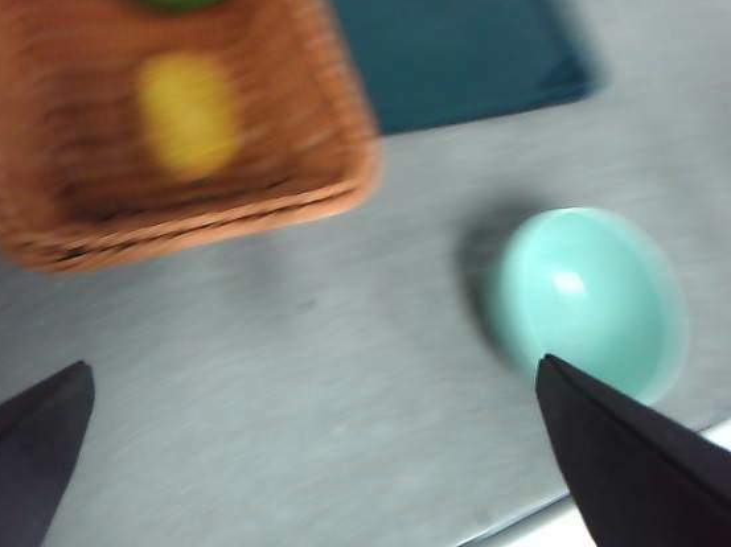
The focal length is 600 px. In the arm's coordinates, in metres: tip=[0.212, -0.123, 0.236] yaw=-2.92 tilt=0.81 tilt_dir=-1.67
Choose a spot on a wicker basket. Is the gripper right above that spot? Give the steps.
Wicker basket: at (41, 45)
Going straight down, the gripper lands at: (191, 443)
Offset right in the picture: about -0.104 m
Offset up in the picture: about 0.209 m
Picture right, in the arm's axes = (cos(yaw), sin(yaw)) = (cos(-2.92), sin(-2.92)) = (-0.976, -0.220)
Picture up, in the arm's axes = (-sin(yaw), cos(yaw)) = (0.220, -0.976)
Move = offset right * picture right + offset up * picture up = -0.104 * (-0.976, -0.220) + 0.209 * (0.220, -0.976) = (0.147, -0.181) m
Target = tip + move = (0.212, -0.123) + (0.147, -0.181) = (0.359, -0.304) m
Distance to move = sqrt(0.147^2 + (-0.181)^2) = 0.233 m
Lined up (within 0.02 m)? 0.233 >= 0.02, so no
